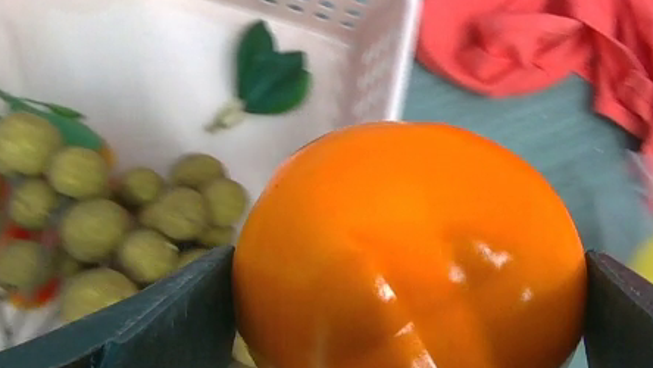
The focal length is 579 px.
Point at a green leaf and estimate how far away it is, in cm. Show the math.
Position in the image: (269, 78)
Edges: (272, 34), (272, 114)
Apparent span = 114 - 34 = 80 px
Physical span ~ 4.6 cm
Depth = focal length * physical span / apparent span = 579 * 4.6 / 80 = 33.3 cm
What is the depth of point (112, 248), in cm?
23.3
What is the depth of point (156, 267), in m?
0.233
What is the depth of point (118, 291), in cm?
21.8
